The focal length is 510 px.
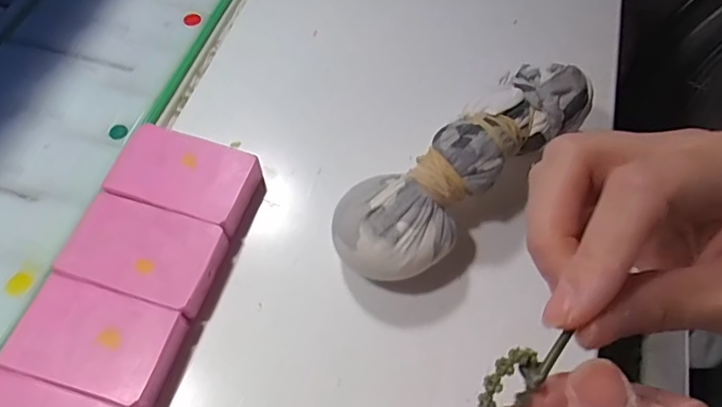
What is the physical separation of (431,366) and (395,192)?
0.08 metres

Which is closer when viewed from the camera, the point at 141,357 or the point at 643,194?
the point at 643,194

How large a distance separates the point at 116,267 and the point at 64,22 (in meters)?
0.18

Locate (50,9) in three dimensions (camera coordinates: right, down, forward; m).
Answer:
(-0.202, -0.126, 0.330)

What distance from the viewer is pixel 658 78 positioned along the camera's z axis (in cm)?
81.6

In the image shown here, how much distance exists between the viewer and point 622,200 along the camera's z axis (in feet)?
0.44

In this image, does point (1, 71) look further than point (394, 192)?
Yes

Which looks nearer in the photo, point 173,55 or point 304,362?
point 304,362

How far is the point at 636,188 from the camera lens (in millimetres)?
132

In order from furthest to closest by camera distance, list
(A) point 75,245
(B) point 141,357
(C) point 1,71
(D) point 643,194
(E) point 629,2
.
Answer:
(E) point 629,2 > (C) point 1,71 > (A) point 75,245 > (B) point 141,357 > (D) point 643,194

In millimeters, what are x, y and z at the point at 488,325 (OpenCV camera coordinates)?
(61, 58, 241)

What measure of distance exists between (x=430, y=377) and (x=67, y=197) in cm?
20.8

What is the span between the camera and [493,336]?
23.9 cm

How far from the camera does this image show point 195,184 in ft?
0.86

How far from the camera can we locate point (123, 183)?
0.26m

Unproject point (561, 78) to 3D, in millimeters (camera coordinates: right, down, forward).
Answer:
(102, -63, 257)

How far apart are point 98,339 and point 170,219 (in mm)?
63

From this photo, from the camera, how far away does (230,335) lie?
0.24 metres

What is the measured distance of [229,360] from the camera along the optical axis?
0.784 feet

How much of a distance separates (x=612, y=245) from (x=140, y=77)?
27.8cm

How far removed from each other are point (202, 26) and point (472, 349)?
10.27 inches

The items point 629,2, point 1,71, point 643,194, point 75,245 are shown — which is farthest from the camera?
point 629,2

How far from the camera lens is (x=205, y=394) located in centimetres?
23.0
